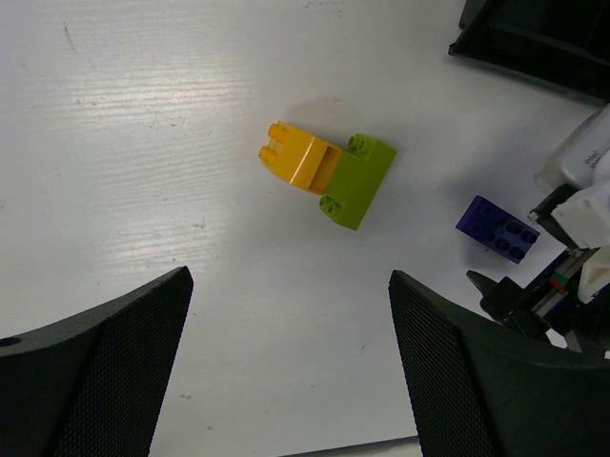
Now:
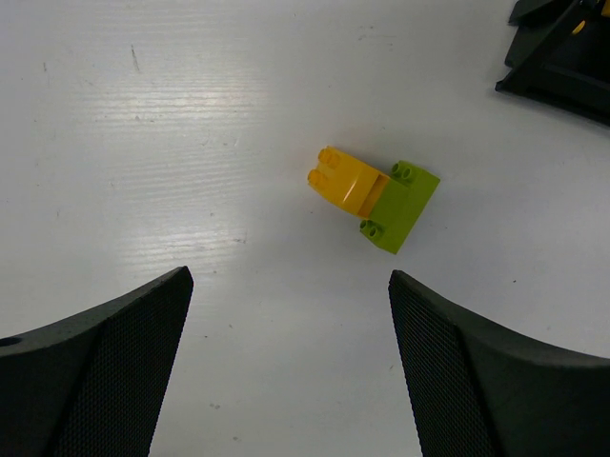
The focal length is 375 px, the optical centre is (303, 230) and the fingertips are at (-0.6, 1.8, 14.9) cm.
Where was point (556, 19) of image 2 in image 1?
out of view
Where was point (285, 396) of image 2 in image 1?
[257, 383]
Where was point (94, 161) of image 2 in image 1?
[36, 149]
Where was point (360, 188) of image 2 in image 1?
[310, 163]
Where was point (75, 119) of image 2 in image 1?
[11, 105]
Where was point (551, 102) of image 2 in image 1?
[504, 63]
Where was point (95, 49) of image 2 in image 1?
[25, 27]
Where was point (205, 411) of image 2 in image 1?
[176, 402]
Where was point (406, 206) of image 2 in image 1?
[362, 179]
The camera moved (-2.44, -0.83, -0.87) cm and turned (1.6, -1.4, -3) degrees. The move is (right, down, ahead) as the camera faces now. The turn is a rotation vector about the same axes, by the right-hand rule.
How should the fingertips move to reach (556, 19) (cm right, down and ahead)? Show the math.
Same point in image 1: out of view, so can't triangulate
Estimated depth ≈ 21.6 cm
Right of the camera ≈ 14.8 cm
Down from the camera ≈ -12.4 cm
Offset = (right, down, depth) − fingertips = (14.8, -12.4, 21.6) − (-0.6, 1.8, 14.9) = (15.4, -14.2, 6.7) cm
Between the fingers? no
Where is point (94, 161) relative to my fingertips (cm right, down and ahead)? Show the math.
Same point in image 1: (36, 149)
Lens distortion: small
With the camera's turn undone = (36, 149) rotated by (-1.6, 1.4, 3) degrees = (55, 148)
Shift in x = 55 − 94 = -39 px
Pixels from centre = 55 − 303 = -248 px
Depth = (focal length × move right − pixels from centre × move ahead) ÷ shift = (375 × (-2.44) − (-248) × (-0.87)) ÷ (-39) = (-915 − 215.76) ÷ (-39) = -1130.76 ÷ (-39) = 29.0 cm
Right of the camera ≈ -16.4 cm
Down from the camera ≈ -5.5 cm
Offset = (right, down, depth) − fingertips = (-16.4, -5.5, 29.0) − (-0.6, 1.8, 14.9) = (-15.8, -7.3, 14.1) cm
Between the fingers? no
